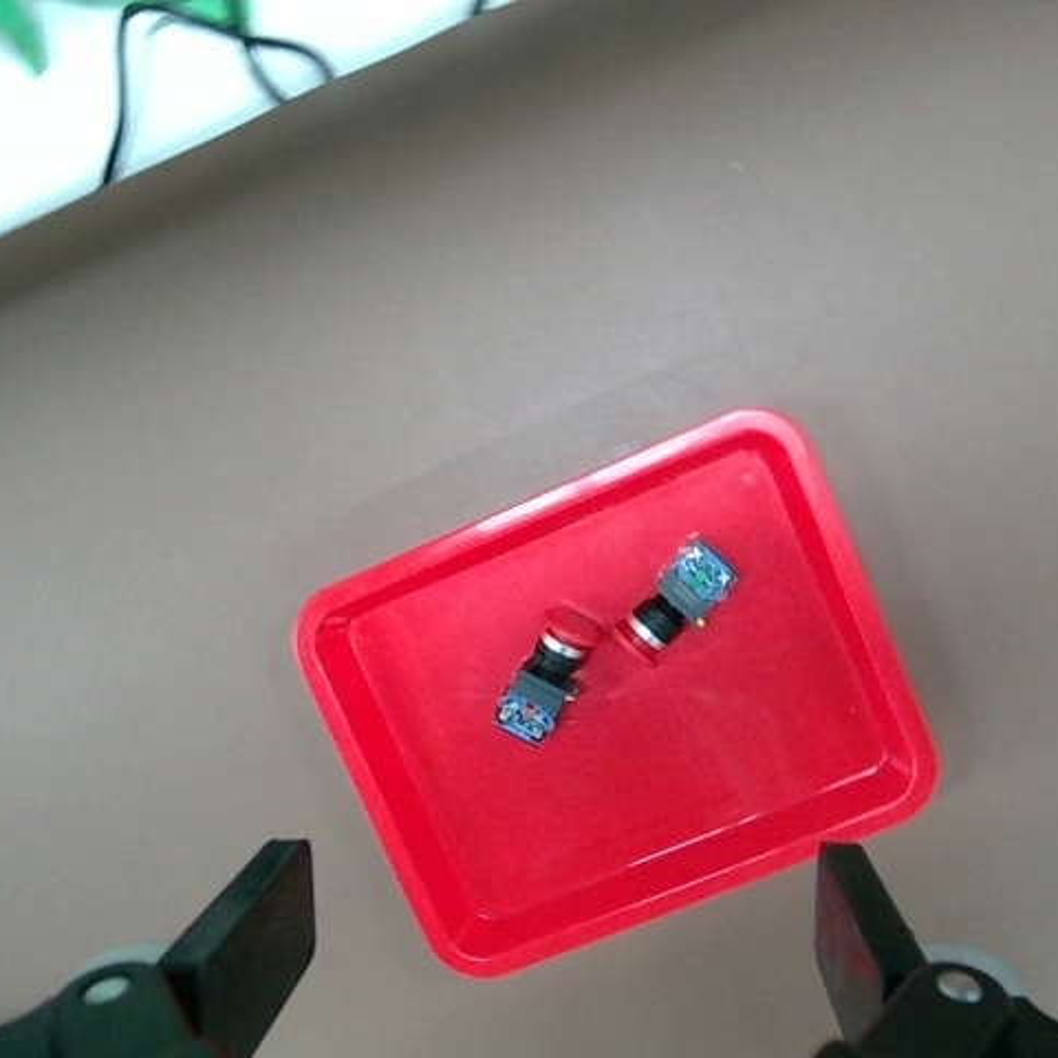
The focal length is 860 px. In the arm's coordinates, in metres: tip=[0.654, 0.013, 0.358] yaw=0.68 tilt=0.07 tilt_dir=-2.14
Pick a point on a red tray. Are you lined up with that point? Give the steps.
Red tray: at (695, 772)
Where the gripper would land: (647, 574)
Error right in the image: about 0.029 m
Error up in the image: about -0.125 m
Image right, in the arm's axes = (cos(yaw), sin(yaw)) = (cos(0.68), sin(0.68)) = (0.778, 0.629)
Image up, in the arm's axes = (-sin(yaw), cos(yaw)) = (-0.629, 0.778)
Move = error right * image right + error up * image up = 0.029 * (0.778, 0.629) + (-0.125) * (-0.629, 0.778) = (0.101, -0.079) m
Target = tip + move = (0.654, 0.013) + (0.101, -0.079) = (0.755, -0.066) m
Length of the move = sqrt(0.101^2 + (-0.079)^2) = 0.128 m
Lined up (within 0.02 m)? 0.128 >= 0.02, so no
